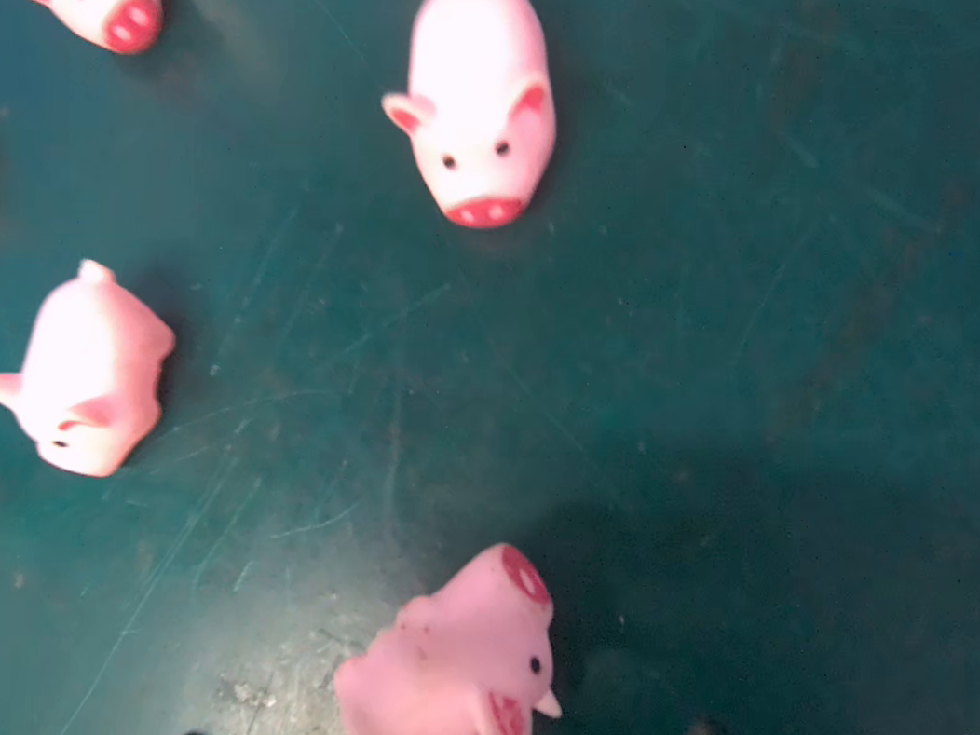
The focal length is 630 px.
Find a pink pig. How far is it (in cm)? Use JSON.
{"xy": [449, 685], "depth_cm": 10.7}
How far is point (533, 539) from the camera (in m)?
0.135
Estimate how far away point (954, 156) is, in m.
0.120
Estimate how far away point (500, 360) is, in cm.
14.3
